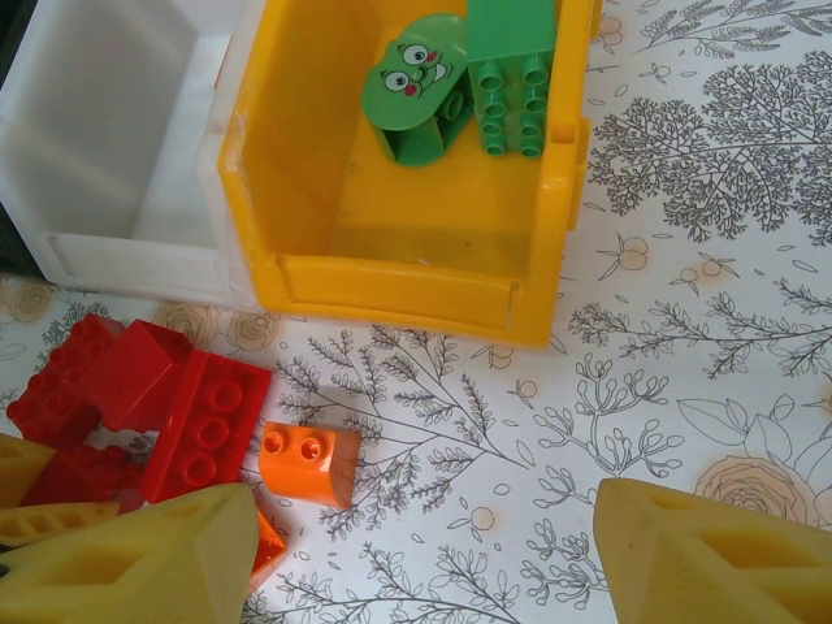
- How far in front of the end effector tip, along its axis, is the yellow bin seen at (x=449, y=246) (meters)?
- About 0.153 meters.
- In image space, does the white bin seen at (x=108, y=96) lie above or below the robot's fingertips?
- In the image, the white bin seen at (x=108, y=96) is above the robot's fingertips.
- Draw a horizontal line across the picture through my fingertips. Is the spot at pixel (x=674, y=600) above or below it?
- The spot at pixel (x=674, y=600) appears below the fingertips in the picture.
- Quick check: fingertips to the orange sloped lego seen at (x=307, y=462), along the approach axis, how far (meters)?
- 0.082 meters in the pointing direction.
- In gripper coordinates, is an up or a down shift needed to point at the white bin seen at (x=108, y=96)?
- The gripper should go up.
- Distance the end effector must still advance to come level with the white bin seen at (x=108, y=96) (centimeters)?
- 20.9 centimeters.
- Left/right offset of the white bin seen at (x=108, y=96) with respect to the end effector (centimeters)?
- 15.8 centimeters left.
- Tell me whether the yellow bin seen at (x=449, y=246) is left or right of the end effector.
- Right, I think.
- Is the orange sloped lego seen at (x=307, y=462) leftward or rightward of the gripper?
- The orange sloped lego seen at (x=307, y=462)? left.
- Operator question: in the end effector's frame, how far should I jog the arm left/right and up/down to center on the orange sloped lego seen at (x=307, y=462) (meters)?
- Shift 0.044 meters left and 0.063 meters down.
